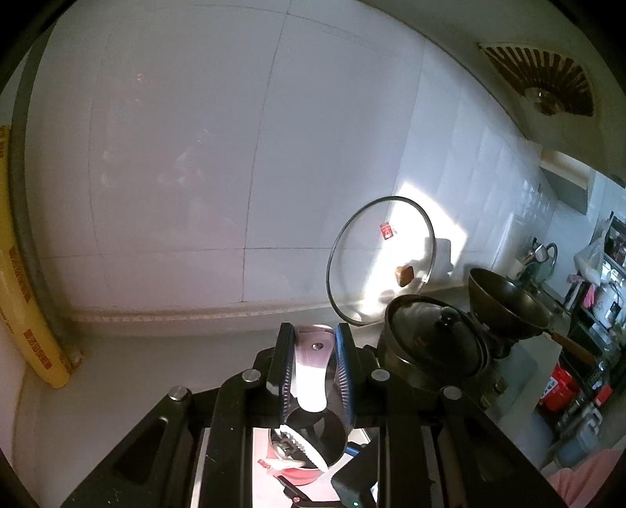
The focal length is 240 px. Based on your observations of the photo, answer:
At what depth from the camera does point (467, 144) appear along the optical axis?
48.1 cm

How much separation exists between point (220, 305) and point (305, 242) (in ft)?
0.732

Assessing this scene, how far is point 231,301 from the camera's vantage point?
1.584 ft

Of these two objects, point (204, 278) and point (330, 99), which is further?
point (204, 278)

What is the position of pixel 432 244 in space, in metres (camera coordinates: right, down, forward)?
(0.343, -0.067, 0.617)

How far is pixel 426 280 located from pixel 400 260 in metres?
0.144

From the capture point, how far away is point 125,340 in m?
0.386

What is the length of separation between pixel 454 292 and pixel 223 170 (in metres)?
0.842

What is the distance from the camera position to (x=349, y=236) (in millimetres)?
507

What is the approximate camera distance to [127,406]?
0.890 feet

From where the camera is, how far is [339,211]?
18.35 inches

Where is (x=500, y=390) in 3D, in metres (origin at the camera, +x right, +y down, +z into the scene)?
(0.475, 0.309, 0.402)

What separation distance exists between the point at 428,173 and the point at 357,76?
283 millimetres

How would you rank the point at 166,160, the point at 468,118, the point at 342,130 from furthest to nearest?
the point at 468,118 → the point at 342,130 → the point at 166,160

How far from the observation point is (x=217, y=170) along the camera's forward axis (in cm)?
34.1

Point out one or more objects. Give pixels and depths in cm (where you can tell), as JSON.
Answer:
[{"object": "red utensil holder", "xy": [301, 475]}, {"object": "glass lid", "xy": [382, 262]}, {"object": "black pot", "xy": [434, 352], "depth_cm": 32.1}, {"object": "yellow roll", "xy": [24, 313]}, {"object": "wok", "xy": [505, 309]}]

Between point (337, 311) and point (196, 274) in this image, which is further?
point (337, 311)

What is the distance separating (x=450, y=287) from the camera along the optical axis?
811 millimetres
